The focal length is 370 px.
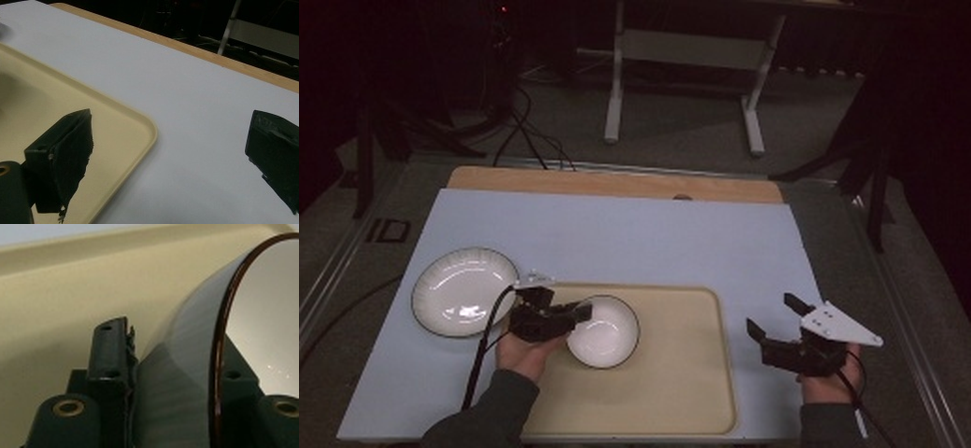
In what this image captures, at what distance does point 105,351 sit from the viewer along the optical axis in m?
0.094

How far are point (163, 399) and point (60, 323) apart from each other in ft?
0.305

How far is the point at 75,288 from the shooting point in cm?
18.1

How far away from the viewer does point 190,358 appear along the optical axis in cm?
8.4

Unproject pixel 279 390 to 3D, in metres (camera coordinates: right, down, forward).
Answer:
(0.062, 0.026, 0.183)

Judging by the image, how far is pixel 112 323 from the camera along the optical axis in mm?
111

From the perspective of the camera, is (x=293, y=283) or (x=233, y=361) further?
(x=293, y=283)

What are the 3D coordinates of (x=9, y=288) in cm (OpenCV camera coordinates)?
(-6.3, -2.1, 16.1)

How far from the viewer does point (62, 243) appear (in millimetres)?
178

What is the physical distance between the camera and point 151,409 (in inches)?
3.47

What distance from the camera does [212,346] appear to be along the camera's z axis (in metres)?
0.080

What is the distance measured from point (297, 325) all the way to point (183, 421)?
11.7cm

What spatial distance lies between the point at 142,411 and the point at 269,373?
109mm

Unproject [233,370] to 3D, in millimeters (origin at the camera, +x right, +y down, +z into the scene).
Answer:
(19, 8, 87)

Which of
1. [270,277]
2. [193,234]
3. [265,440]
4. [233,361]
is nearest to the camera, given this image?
[265,440]

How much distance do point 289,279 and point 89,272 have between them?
9.5cm

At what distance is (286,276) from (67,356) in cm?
9.8

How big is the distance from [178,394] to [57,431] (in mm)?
29

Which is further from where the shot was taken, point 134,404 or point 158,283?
point 158,283

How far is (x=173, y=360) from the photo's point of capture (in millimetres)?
89

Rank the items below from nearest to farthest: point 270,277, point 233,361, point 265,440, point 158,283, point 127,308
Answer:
point 265,440, point 233,361, point 270,277, point 127,308, point 158,283

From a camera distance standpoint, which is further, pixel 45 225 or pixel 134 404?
pixel 45 225

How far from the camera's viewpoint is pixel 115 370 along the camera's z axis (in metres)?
0.086
